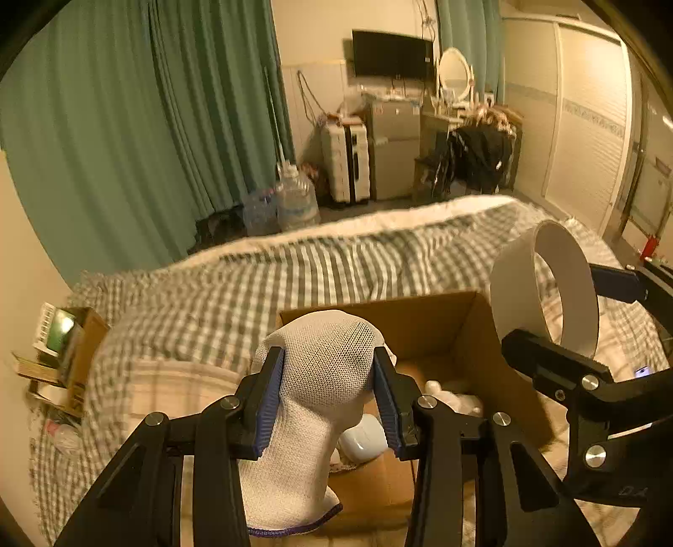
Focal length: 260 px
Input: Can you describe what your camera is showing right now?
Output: A gripper is holding a whitish knitted item with a dark blue edge over a cardboard box on a checked bed, with a bedroom behind it.
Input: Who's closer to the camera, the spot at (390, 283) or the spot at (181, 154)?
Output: spot at (390, 283)
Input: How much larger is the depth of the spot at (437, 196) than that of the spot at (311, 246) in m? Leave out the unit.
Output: 0.792
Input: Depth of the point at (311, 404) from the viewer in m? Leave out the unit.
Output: 0.102
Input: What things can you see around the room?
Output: Bed, green curtains, TV, suitcase, mini fridge, mirror, wardrobe, cardboard boxes, water bottle
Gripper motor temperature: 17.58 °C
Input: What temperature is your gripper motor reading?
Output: My gripper motor is reading 17.58 °C.
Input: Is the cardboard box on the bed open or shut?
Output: Open
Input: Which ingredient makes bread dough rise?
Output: Yeast
